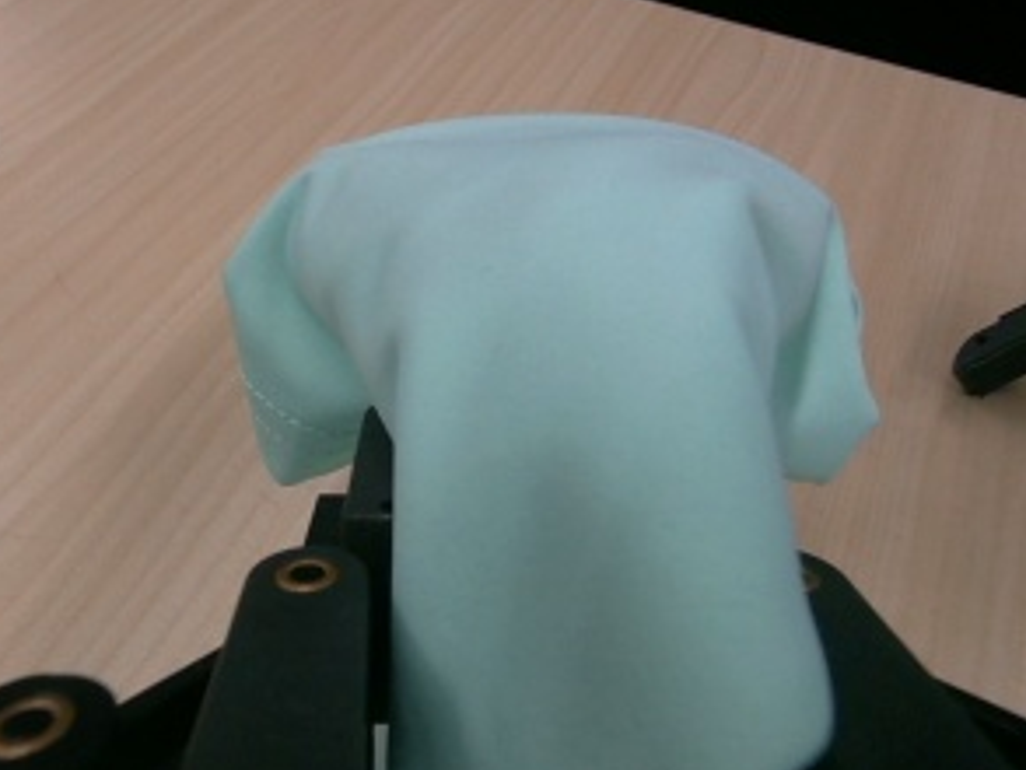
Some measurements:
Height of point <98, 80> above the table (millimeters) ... 0
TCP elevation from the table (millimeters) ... 99
